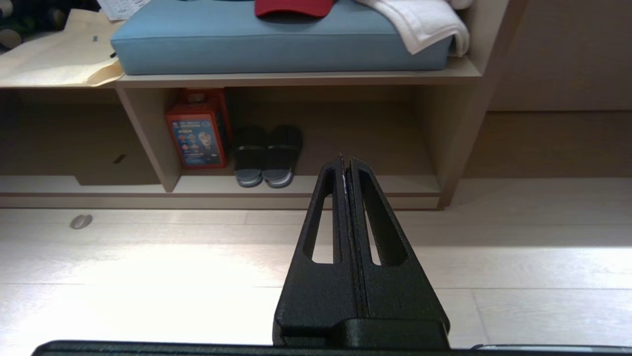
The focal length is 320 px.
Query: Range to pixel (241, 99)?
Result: The depth is 1289 mm.
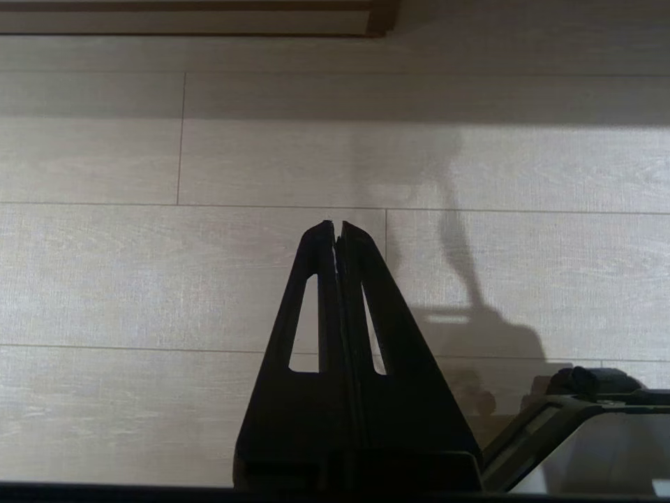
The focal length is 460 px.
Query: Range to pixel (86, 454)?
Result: The depth is 565 mm.
